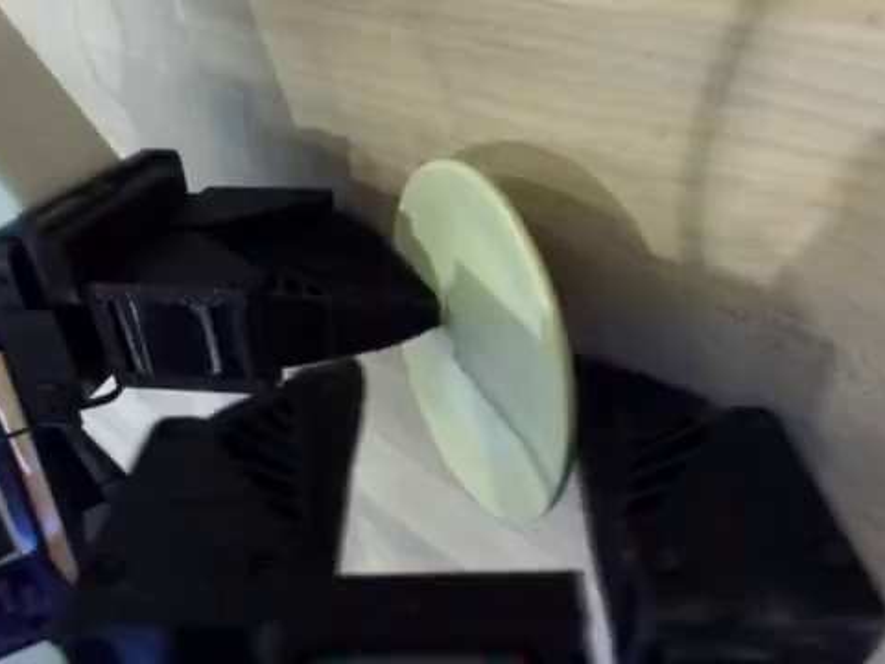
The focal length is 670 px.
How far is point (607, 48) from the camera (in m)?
0.174
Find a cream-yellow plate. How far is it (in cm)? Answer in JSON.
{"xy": [489, 366], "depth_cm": 21.0}
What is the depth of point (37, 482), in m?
1.368
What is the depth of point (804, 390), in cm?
17.3
